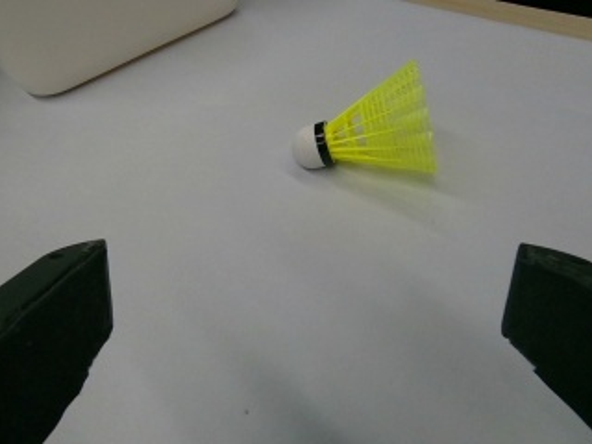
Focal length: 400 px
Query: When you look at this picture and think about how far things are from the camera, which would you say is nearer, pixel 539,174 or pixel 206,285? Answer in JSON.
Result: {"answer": "pixel 206,285"}
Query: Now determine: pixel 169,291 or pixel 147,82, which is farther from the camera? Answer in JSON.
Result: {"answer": "pixel 147,82"}
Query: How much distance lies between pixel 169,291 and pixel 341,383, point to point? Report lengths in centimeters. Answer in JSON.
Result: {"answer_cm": 9.3}
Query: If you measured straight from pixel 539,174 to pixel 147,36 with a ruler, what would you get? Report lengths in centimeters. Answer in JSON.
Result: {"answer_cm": 33.6}
